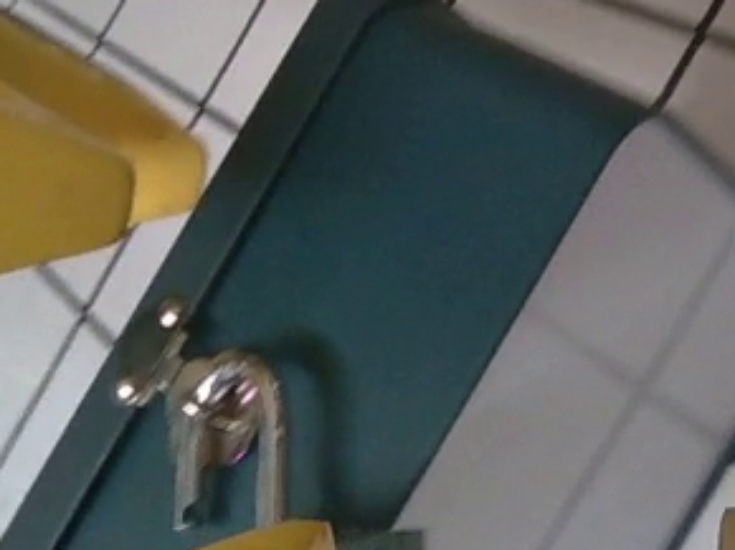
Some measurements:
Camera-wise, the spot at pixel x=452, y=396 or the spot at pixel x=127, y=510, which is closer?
the spot at pixel x=452, y=396
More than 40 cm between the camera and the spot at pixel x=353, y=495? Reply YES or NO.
NO
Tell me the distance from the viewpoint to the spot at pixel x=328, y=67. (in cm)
around 19.0 cm
